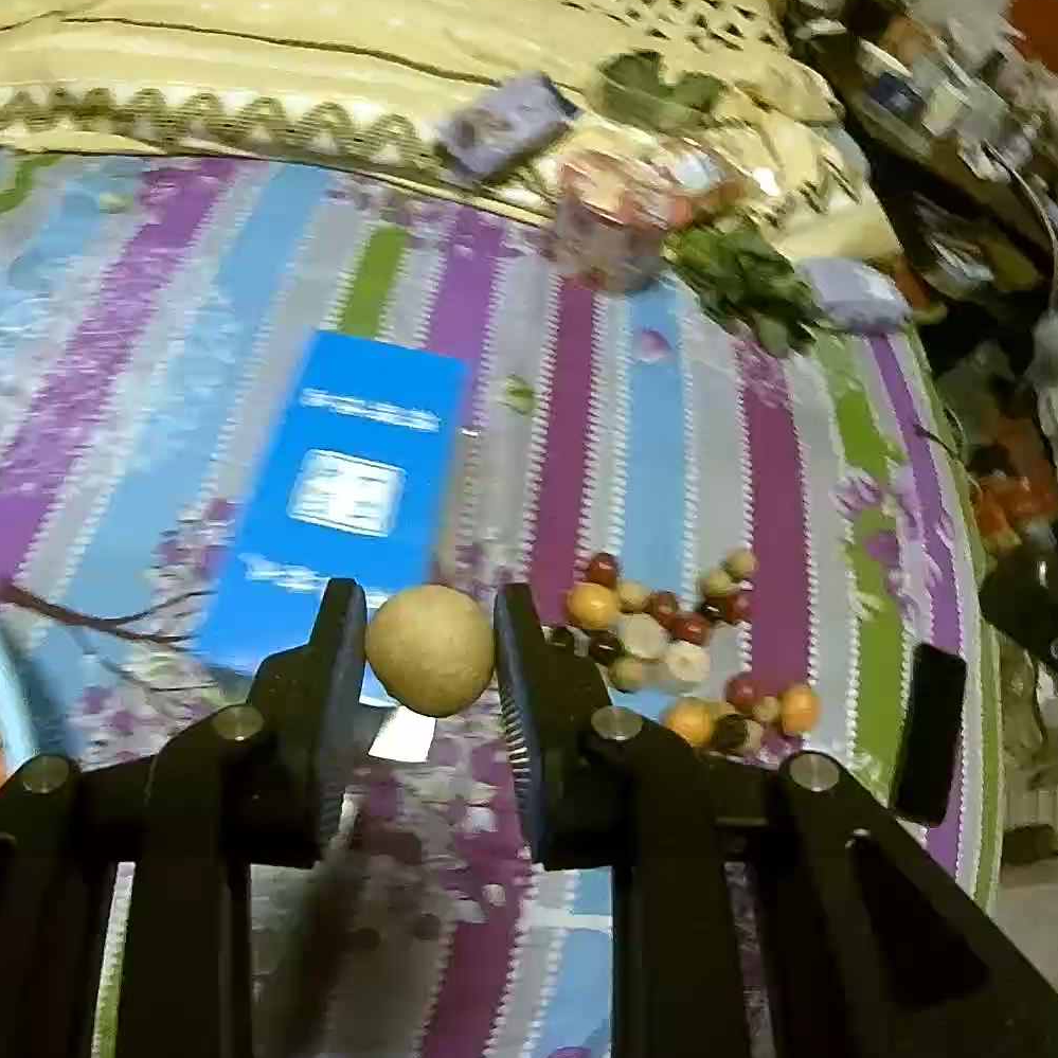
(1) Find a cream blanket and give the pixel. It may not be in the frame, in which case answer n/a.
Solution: (332, 16)
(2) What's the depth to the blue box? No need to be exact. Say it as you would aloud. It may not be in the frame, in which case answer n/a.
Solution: twenty-seven centimetres
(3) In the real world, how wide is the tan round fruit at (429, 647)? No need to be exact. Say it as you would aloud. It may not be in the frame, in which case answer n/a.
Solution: two centimetres
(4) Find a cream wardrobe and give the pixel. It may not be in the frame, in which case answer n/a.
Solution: n/a
